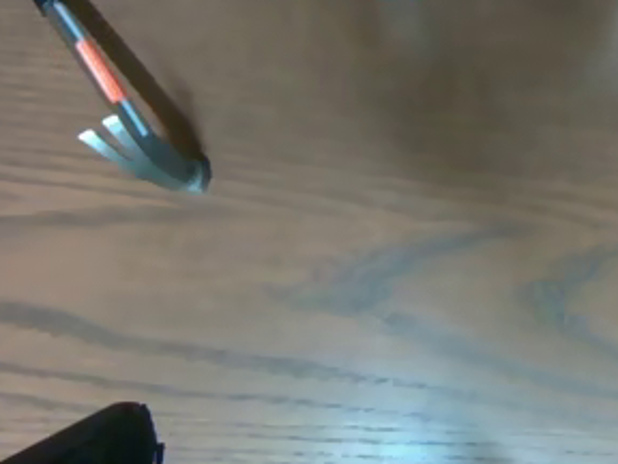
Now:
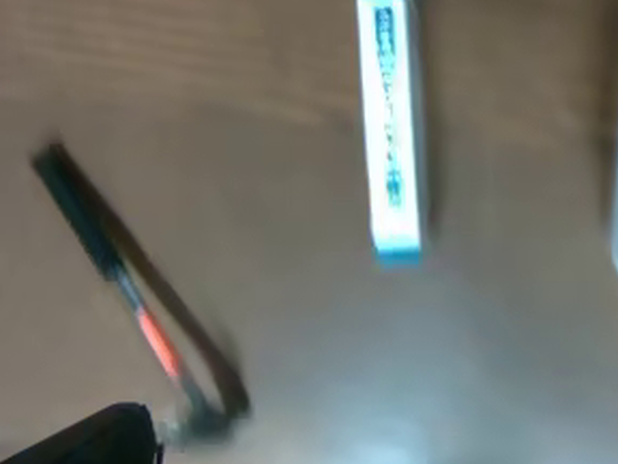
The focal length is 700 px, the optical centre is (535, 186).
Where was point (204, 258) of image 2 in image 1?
[157, 3]
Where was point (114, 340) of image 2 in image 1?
[52, 94]
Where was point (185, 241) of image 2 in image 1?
out of view
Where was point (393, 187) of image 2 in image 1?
out of view
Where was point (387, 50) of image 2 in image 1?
out of view
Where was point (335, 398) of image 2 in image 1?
[308, 155]
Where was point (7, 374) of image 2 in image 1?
out of view
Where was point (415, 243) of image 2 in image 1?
out of view
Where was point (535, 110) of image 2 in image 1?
out of view
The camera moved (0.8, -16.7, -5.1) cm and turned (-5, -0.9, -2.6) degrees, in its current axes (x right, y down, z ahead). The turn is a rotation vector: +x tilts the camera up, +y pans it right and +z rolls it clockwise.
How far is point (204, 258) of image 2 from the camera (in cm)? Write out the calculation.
Same point in image 1: (157, 3)
Lens distortion: small
Without the rotation = (157, 3) rotated by (5, 0.9, 2.6) degrees = (171, -79)
Parallax in y = -79 − 258 = -337 px
Pixels from centre = -79 − 186 = -265 px
Depth = (focal length × move down − pixels from centre × move ahead) / parallax = (700 × (-16.7) − (-265) × (-5.1)) / (-337) = (-11690 − 1351.5) / (-337) = -13041.5 / (-337) = 38.7 cm
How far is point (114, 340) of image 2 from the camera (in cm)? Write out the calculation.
Same point in image 1: (52, 94)
Lens distortion: too large to triangulate
Estimated depth ≈ 37.9 cm
